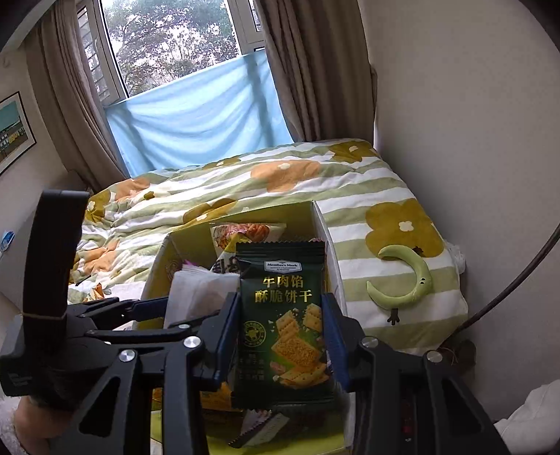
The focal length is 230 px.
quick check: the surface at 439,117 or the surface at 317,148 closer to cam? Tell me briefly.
The closer one is the surface at 439,117.

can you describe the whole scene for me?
a gripper is holding a dark green snack packet over an open box with more packages inside, in front of a bed with a striped, flowered cover. behind the bed there's a window with brown curtains and a light blue cloth across its lower part. a green curved object is lying on the bed to the right.

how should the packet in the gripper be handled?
hold it gently by the edges so the biscuits inside don't get crushed.

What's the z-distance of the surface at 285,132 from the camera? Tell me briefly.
I'd estimate 1435 mm.

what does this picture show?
a black gripper holding up a dark packet of biscuits above a box of packages in a bedroom.

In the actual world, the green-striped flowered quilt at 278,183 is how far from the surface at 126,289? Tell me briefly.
I get 692 mm.

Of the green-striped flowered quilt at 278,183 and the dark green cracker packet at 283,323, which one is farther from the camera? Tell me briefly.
The green-striped flowered quilt, I'd say.

